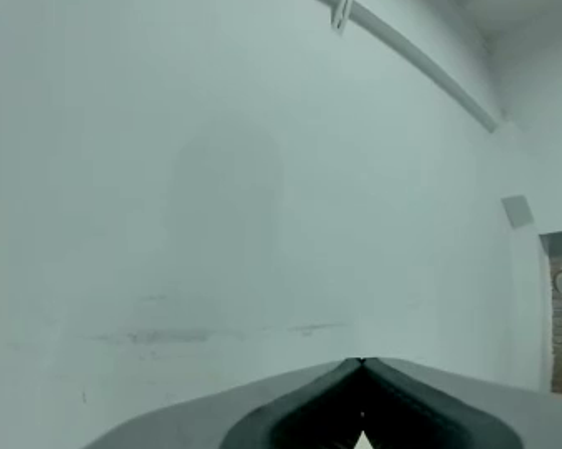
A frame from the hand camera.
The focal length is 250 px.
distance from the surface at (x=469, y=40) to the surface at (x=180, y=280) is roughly 221.4 cm
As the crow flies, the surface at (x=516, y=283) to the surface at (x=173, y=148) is 173.8 cm.
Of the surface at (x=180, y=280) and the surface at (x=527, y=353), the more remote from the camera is the surface at (x=527, y=353).
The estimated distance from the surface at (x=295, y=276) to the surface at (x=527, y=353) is 150.3 cm.
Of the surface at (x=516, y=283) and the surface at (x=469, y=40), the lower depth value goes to the surface at (x=516, y=283).
